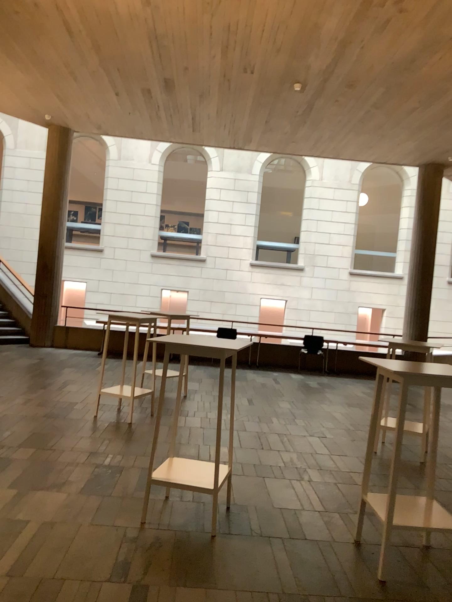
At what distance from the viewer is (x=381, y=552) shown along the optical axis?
2695 millimetres

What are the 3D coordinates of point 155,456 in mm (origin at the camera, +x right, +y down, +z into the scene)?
(-630, 1383, 4406)

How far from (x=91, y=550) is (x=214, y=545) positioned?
0.70m

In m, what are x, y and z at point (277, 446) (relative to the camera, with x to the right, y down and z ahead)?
(0.50, 1.45, 4.93)

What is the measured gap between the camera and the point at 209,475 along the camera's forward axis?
334cm

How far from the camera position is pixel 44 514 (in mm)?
3148

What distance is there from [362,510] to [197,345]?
1.53 meters

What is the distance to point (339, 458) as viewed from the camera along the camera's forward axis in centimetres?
473

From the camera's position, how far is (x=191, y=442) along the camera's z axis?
4.86 metres

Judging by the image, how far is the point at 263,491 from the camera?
12.6 ft

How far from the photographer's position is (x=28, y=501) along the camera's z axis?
131 inches

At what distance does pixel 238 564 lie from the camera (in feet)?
9.15

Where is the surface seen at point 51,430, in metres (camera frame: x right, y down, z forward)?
(-1.67, 1.25, 4.78)

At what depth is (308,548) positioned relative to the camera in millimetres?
3031
